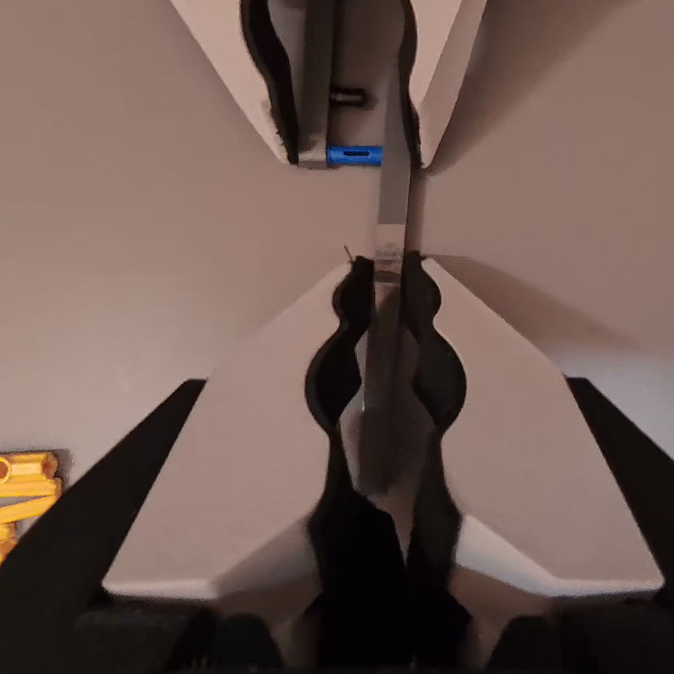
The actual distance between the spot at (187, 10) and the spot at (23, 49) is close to 81 millimetres.
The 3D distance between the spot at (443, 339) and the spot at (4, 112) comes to 151 millimetres.
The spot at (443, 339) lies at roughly 103 millimetres from the camera.
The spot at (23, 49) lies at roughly 173 millimetres from the camera.
